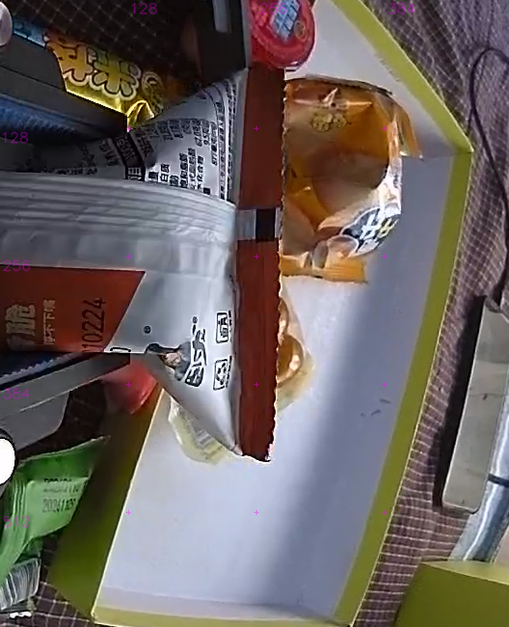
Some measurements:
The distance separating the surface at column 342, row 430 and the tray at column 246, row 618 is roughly 11 centimetres.
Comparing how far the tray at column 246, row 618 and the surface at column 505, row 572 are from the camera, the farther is the surface at column 505, row 572.
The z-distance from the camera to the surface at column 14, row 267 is 9 centimetres.
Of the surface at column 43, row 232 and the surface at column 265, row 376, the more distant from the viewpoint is the surface at column 265, row 376.
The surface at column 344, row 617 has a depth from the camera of 27 centimetres.
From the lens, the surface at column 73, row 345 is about 10 centimetres away.
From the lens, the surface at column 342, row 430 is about 30 centimetres away.
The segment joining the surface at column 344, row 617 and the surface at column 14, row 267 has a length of 25 centimetres.
